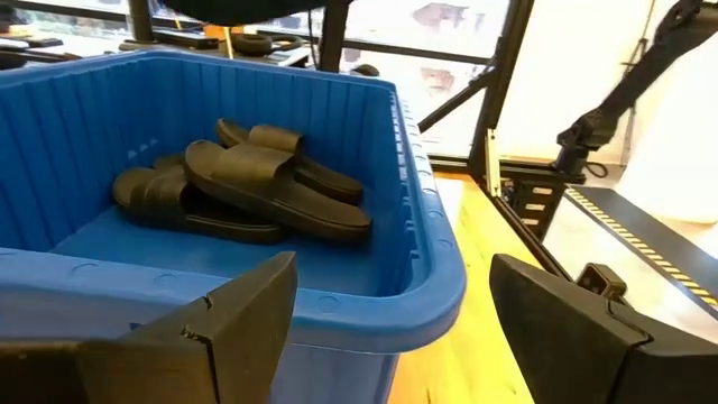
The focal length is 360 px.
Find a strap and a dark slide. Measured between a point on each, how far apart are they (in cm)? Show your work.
Strap: pixel (275, 138), depth ≈ 54.9 cm
Dark slide: pixel (340, 186), depth ≈ 56.3 cm
Offset in the image plane ≈ 12.1 cm
Depth offset = 56.3 - 54.9 = 1.4 cm
Straight-line distance = √(offset in the image plane² + depth offset²) = √(12.1² + 1.4²) = 12.2 cm
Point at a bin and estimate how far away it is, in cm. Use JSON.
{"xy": [103, 112], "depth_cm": 46.4}
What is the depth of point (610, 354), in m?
0.062
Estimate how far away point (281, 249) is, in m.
0.472
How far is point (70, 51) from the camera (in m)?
1.809
